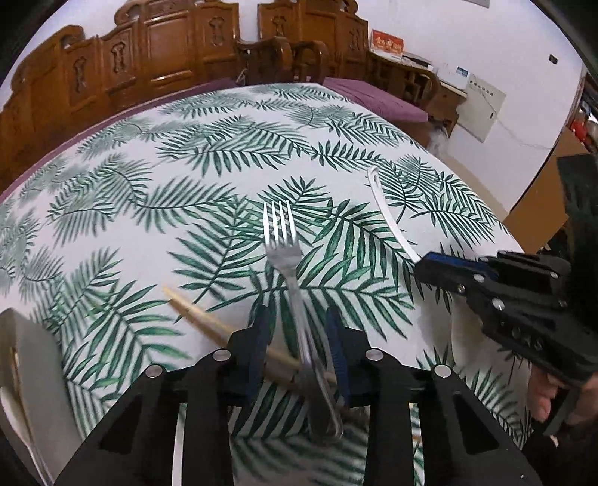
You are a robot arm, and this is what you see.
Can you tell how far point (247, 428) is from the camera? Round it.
From where the picture was taken, point (247, 428) is about 0.11 metres away.
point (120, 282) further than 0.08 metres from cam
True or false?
True.
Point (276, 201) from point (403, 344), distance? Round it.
In the real scene, point (276, 201) and point (403, 344) are separated by 0.16 metres, point to point.
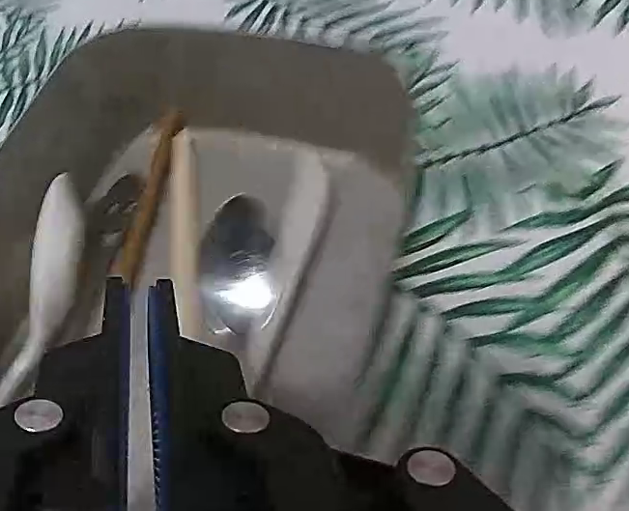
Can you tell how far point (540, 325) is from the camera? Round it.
From where the picture was taken, point (540, 325) is about 0.19 metres away.
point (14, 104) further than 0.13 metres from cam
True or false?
True.
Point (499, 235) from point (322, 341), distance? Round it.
In the real scene, point (499, 235) and point (322, 341) are separated by 0.07 metres, point to point.
